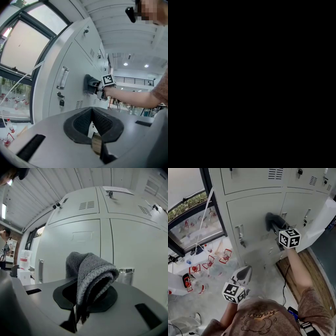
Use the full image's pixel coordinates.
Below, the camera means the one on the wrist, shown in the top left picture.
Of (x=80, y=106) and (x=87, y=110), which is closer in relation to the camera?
(x=87, y=110)

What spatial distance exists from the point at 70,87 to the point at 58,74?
95 mm

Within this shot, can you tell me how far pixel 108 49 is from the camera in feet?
4.651

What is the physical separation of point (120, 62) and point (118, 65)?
696 millimetres

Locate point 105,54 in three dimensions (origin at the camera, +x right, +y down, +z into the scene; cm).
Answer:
(37.2, -52.7, 73.7)

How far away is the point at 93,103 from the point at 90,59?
46.6 cm

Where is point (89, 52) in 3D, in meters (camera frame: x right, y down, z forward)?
(0.036, -0.257, 0.359)

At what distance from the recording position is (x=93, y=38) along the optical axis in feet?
1.271

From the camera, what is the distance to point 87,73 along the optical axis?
1.251 ft

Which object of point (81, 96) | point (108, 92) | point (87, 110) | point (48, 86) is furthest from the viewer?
point (81, 96)

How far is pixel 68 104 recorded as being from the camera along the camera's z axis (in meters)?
0.270

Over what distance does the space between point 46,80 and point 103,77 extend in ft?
0.948

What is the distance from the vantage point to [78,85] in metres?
0.317

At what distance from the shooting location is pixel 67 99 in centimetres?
26.1

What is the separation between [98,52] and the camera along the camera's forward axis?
488 mm

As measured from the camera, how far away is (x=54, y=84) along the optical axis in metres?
0.199

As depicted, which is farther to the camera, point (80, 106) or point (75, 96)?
point (80, 106)
